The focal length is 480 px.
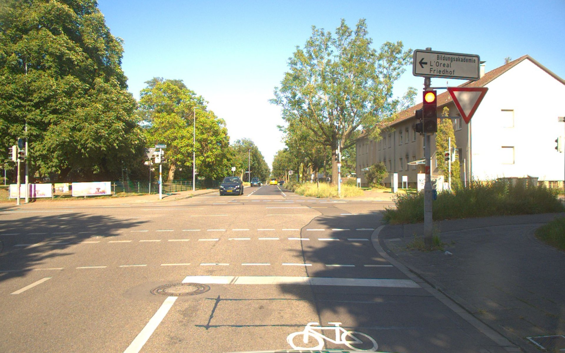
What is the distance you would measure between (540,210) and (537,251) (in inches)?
259

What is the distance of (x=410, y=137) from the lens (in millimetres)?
50319

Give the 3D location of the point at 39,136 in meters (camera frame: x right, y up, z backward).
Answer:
(-15.68, 2.25, -30.09)

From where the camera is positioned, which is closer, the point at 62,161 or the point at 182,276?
the point at 182,276

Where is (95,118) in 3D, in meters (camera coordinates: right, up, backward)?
(-11.59, 3.14, -28.73)

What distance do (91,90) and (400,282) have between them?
30895mm

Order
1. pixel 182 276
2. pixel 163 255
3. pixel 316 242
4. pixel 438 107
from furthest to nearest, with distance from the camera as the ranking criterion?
pixel 438 107 → pixel 316 242 → pixel 163 255 → pixel 182 276

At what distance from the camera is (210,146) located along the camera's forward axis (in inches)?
2076

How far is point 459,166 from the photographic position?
33.6m

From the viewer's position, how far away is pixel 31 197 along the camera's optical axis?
2989 centimetres

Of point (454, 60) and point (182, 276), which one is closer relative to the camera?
point (182, 276)

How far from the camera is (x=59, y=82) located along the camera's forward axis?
30280 mm

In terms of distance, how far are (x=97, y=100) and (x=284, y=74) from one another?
50.0 feet

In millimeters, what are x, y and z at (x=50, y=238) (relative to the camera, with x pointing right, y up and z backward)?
(-6039, -1584, -12110)

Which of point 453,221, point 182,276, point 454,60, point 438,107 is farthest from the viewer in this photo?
point 438,107

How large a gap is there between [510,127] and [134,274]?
36.2 metres

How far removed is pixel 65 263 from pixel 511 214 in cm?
1193

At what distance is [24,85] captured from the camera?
28.4 metres

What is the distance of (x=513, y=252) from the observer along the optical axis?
8.69 meters

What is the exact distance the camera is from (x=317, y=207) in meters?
22.2

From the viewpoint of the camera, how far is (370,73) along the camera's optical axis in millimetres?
34155

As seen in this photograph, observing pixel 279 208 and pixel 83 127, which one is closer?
pixel 279 208

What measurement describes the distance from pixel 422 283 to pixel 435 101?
43.9 metres
